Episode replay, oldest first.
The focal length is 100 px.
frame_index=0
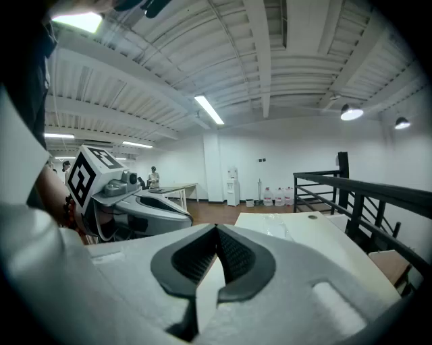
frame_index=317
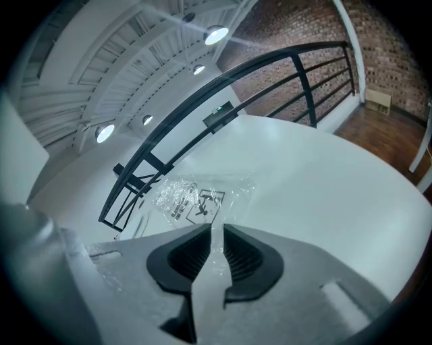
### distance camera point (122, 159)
~10.1 feet.

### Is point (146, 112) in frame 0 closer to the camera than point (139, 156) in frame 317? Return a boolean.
False

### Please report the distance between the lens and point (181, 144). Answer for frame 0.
~13.5 feet.

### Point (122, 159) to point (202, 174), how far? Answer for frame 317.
~15.0 feet.

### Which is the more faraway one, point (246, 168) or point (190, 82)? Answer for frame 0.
Point (246, 168).

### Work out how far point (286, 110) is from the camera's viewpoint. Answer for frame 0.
~8.5 feet.

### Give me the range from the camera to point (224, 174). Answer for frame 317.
~0.7 feet.

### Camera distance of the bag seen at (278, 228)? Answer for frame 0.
~1.5 feet.

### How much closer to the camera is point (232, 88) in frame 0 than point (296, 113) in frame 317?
1.5 feet.

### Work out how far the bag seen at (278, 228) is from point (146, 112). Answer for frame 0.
~13.0 feet.

